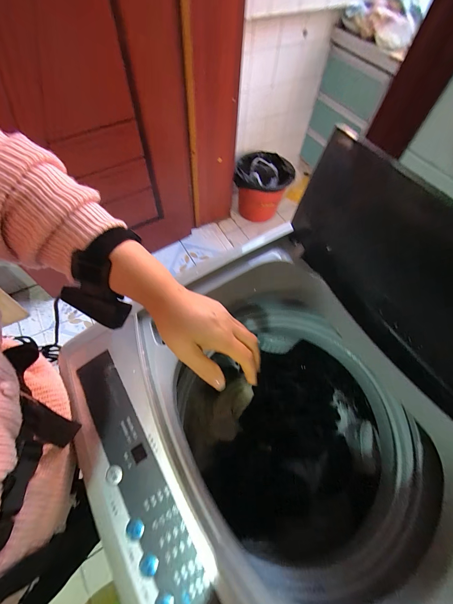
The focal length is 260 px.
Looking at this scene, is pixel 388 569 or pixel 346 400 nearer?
pixel 388 569

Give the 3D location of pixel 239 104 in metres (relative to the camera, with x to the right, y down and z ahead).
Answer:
(0.077, -1.149, 1.522)

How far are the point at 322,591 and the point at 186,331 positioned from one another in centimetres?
41.0

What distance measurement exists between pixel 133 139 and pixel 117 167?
0.149 m

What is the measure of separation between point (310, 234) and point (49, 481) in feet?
1.514

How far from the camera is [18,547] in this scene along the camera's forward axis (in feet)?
0.782

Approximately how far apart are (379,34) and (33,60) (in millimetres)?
1421

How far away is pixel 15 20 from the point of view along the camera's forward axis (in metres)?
0.750

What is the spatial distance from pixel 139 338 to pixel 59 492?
18.9 cm

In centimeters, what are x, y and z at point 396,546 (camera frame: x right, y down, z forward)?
(23.5, 33.7, 36.2)

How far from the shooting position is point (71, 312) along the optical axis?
1309 mm

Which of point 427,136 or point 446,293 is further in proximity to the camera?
point 427,136

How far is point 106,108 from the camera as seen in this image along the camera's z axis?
37.30 inches

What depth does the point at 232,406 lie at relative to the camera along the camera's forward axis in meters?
0.678

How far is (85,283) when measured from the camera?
10.60 inches

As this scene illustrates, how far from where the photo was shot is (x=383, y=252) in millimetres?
327

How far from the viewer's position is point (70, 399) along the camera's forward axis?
1.084 ft

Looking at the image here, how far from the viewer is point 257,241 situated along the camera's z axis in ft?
1.389

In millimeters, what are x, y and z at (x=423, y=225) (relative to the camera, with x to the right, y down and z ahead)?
(207, -80, 276)

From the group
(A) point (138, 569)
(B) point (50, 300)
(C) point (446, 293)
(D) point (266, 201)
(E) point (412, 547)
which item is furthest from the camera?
(D) point (266, 201)

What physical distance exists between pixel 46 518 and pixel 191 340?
0.238m

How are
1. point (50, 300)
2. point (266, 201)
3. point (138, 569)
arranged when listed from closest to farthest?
point (138, 569) → point (50, 300) → point (266, 201)

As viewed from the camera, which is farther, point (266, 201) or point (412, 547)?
point (266, 201)
